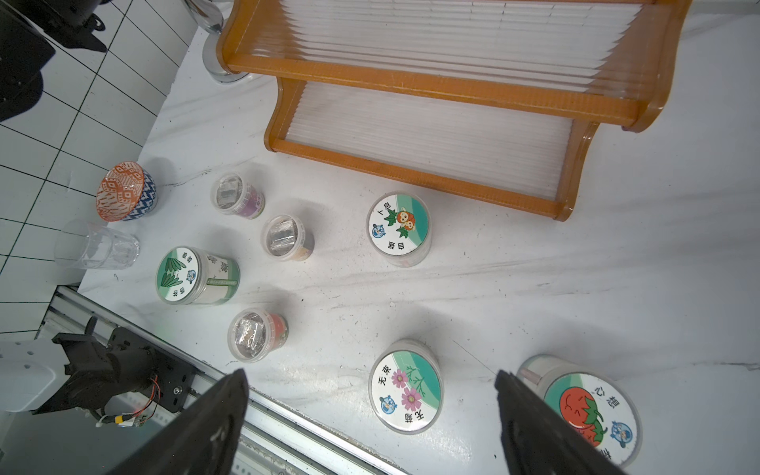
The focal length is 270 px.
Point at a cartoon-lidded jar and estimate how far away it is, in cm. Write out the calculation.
Location: (399, 231)
Endpoints: (367, 229), (431, 229)
Apparent size = 431 - 367 = 64 px
True size: about 8.1 cm
Depth = focal length * true size / apparent size = 270 * 8.1 / 64 = 34.2 cm
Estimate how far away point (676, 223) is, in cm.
34.1
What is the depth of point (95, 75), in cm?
55.1
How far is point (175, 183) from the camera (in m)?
0.552
